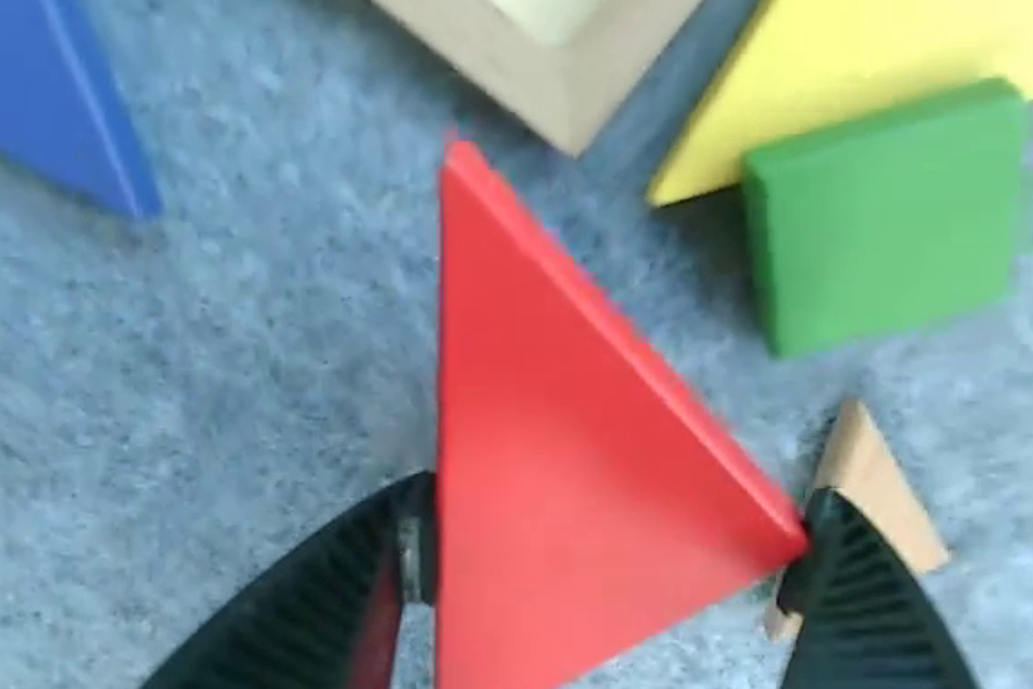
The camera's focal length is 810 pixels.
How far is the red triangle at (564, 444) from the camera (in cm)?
10.3
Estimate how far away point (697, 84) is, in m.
0.120
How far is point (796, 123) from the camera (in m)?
0.115
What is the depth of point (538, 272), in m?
0.087
